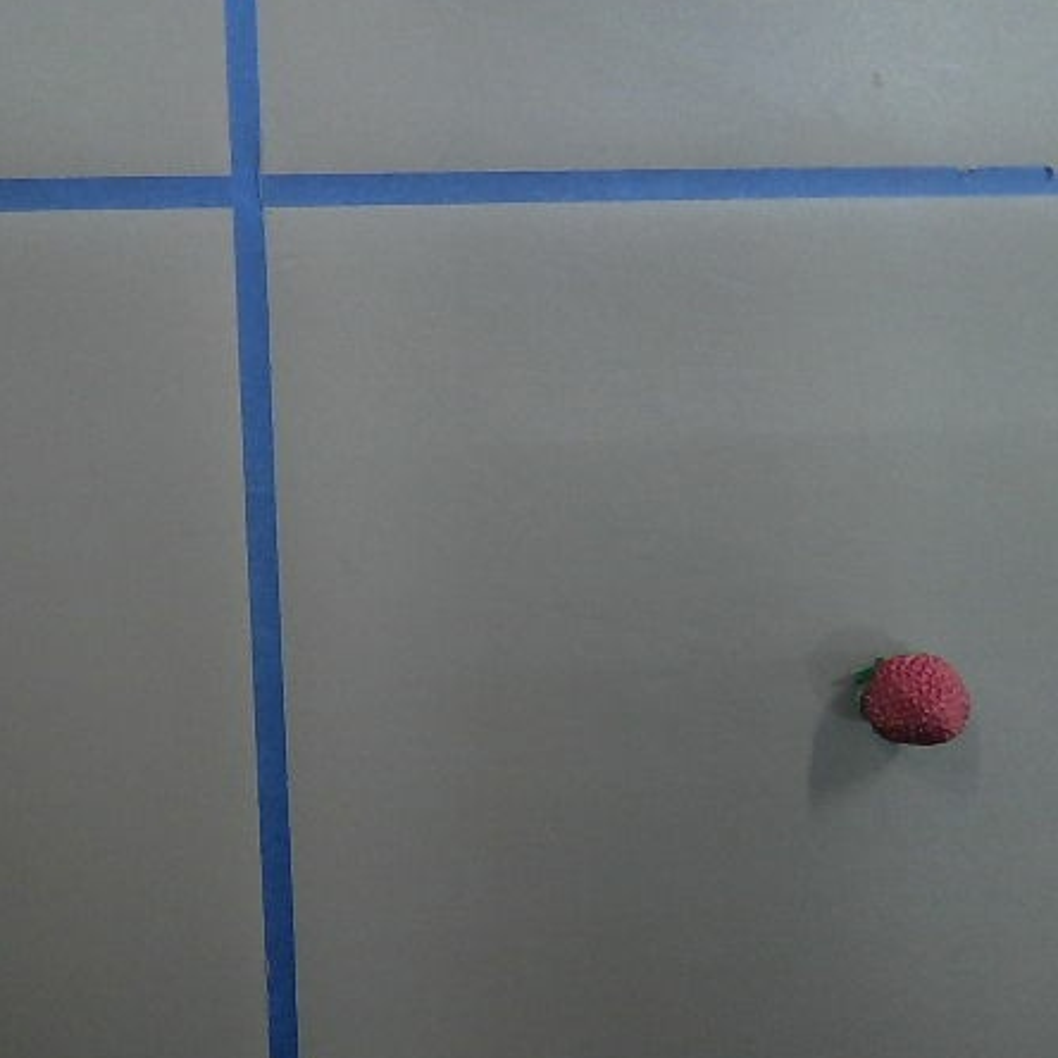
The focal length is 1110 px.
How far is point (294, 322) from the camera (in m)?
0.35
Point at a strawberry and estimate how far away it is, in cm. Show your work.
Location: (916, 701)
Edges: (907, 656), (923, 745)
Apparent size = √((923 − 907)² + (745 − 656)²) = 90 px
Actual size ≈ 2.9 cm
Distance from the camera = focal length × actual size ÷ apparent size = 1110 × 2.9 ÷ 90 = 35.8 cm
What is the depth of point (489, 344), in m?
0.35
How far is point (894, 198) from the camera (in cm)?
36.1
